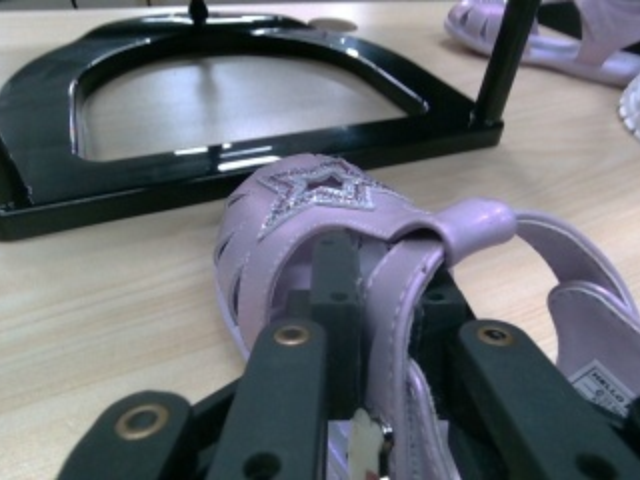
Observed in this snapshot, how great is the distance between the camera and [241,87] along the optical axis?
0.976ft

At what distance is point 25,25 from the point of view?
35.1cm

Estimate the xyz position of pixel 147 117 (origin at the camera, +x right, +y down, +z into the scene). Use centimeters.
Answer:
(-10.2, -7.3, 25.7)

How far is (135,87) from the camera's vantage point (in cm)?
28.6

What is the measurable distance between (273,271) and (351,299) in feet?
0.108

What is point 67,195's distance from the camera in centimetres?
17.8

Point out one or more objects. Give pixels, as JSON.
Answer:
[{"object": "sandal", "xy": [323, 201]}]

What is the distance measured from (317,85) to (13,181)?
20.2cm

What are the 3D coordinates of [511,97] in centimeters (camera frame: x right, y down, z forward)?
(14.2, -10.7, 31.9)

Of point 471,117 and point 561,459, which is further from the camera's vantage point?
point 471,117

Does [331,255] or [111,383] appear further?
[111,383]

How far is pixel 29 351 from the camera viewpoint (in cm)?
13.9

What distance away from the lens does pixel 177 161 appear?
202 mm

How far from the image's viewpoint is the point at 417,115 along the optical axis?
25.5 cm

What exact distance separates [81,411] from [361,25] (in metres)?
0.418

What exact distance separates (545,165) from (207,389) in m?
0.220

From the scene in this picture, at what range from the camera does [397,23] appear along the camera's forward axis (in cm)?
44.4

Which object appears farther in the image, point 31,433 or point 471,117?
point 471,117
